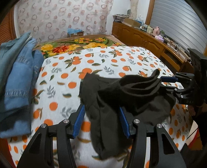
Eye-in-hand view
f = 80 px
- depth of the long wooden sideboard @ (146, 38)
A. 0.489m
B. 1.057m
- B
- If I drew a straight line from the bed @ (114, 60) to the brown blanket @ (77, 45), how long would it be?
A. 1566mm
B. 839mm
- B
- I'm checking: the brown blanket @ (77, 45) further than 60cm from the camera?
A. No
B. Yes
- B
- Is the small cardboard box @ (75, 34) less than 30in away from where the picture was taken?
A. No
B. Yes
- A
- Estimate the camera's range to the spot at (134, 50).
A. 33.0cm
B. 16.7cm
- A
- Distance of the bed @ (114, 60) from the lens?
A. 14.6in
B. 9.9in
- B
